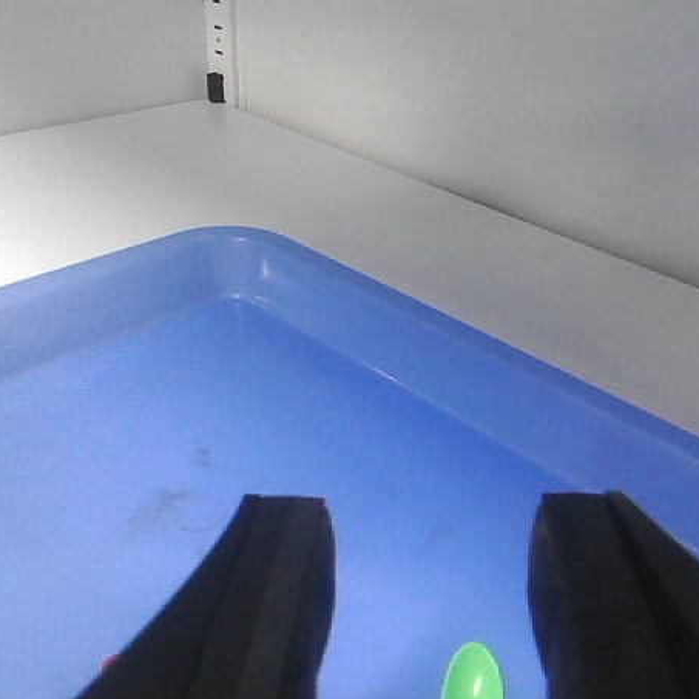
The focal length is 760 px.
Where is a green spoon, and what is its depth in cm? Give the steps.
Location: (472, 698)
Edge pixels: (442, 691), (503, 691)
Apparent size = 503 − 442 = 61 px
True size ≈ 1.7 cm
Distance = focal length × true size ÷ apparent size = 760 × 1.7 ÷ 61 = 21.2 cm
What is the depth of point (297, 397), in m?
0.31
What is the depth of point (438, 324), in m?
0.32
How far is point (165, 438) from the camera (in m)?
0.28
